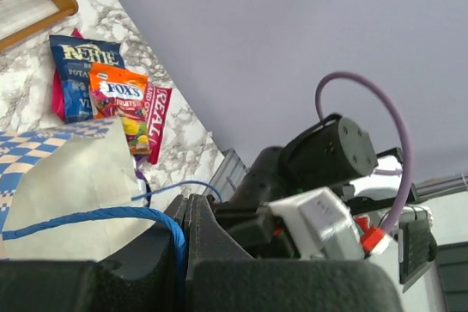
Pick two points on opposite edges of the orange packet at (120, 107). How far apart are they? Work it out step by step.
Physical span ≈ 10.3 cm
Endpoints: (92, 109), (144, 107)
Apparent span = sqrt((144 - 92)^2 + (109 - 107)^2) = 52 px
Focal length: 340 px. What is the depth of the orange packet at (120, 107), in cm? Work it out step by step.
Distance from the camera = focal length * physical span / apparent span = 340 * 10.3 / 52 = 67.3 cm
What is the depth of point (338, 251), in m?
0.231
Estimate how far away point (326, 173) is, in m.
0.304
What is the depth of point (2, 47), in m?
0.539
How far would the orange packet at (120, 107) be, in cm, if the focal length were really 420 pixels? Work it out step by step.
Distance from the camera = focal length * physical span / apparent span = 420 * 10.3 / 52 = 83.2 cm
